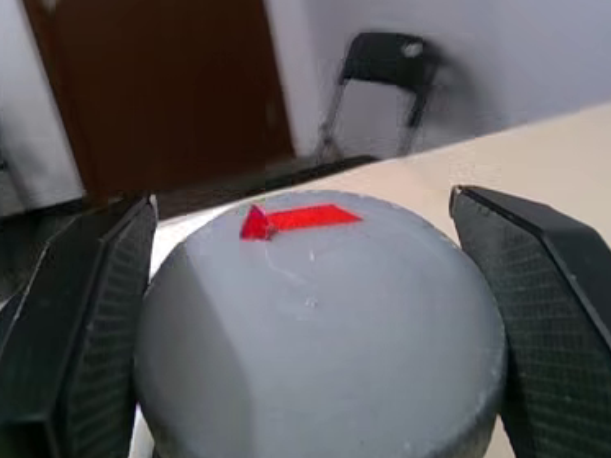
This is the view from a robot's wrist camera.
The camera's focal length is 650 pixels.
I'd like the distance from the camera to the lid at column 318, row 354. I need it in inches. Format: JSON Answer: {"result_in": 3}
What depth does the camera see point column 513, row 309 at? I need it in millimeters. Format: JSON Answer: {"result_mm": 82}
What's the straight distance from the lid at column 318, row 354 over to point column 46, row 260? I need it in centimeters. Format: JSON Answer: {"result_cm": 3}
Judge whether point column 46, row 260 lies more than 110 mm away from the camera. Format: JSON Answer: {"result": false}
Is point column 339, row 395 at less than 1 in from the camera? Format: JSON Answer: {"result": false}
